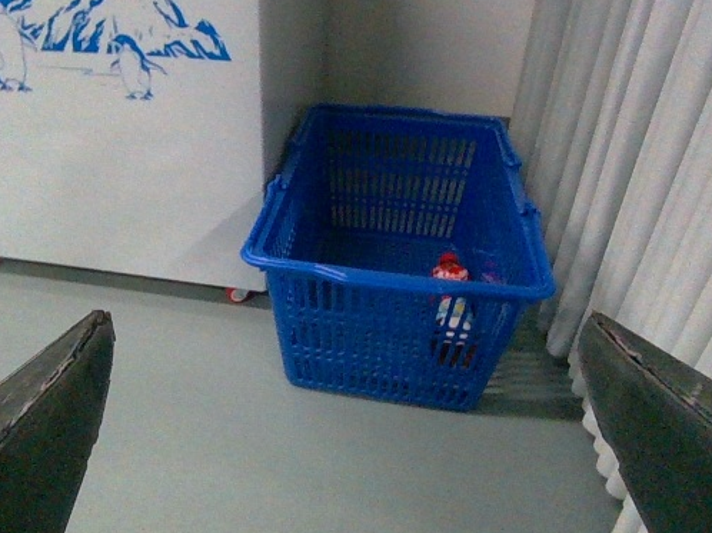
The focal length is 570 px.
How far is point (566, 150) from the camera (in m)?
0.854
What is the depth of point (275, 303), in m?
0.708
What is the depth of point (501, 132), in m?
0.875
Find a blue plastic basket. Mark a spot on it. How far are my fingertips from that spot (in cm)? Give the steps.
Where the fingertips would meet: pixel (339, 333), depth: about 10.0 cm
Blue plastic basket: pixel (382, 190), depth: about 102.4 cm
Forward = object depth - fingertip depth = 102.4 - 10.0 = 92.4 cm
Right of the fingertips: about 14.9 cm
Down from the fingertips: about -4.9 cm
Total distance = sqrt(forward^2 + right^2 + down^2) = sqrt(92.4^2 + 14.9^2 + (-4.9)^2) = 93.7 cm
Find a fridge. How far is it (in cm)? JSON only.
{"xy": [102, 20], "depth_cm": 67.8}
